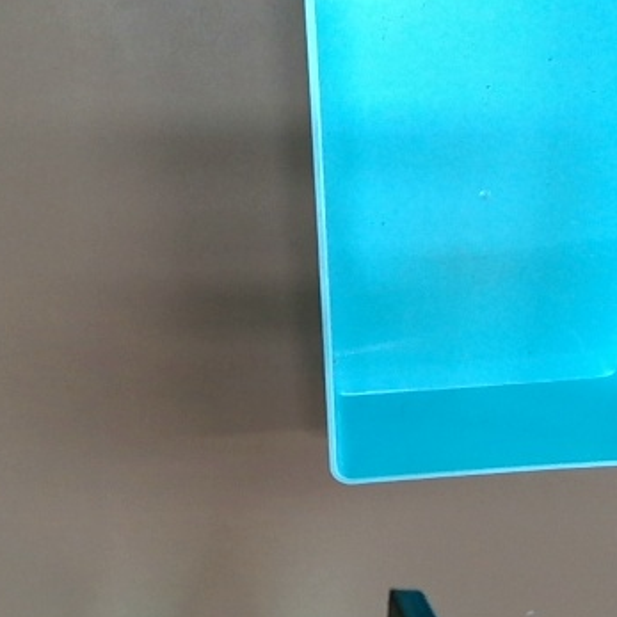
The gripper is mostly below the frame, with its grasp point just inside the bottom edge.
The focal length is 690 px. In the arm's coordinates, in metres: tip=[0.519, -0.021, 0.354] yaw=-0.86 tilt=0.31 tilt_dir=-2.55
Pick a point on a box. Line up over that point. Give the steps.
Box: pixel (518, 438)
Where the gripper would land: (234, 232)
Gap right in the picture ≈ 0.195 m
Gap up in the picture ≈ -0.127 m
Picture right, in the arm's axes = (cos(yaw), sin(yaw)) = (cos(-0.86), sin(-0.86)) = (0.652, -0.758)
Picture up, in the arm's axes = (-sin(yaw), cos(yaw)) = (0.758, 0.652)
Move = gap right · picture right + gap up · picture up = 0.195 · (0.652, -0.758) + (-0.127) · (0.758, 0.652) = (0.031, -0.231) m
Goal = tip + move = (0.519, -0.021) + (0.031, -0.231) = (0.550, -0.252) m
Distance to move = √(0.031² + (-0.231)²) = 0.233 m
Already lined up (within 0.02 m)? 0.233 ≥ 0.02, so no
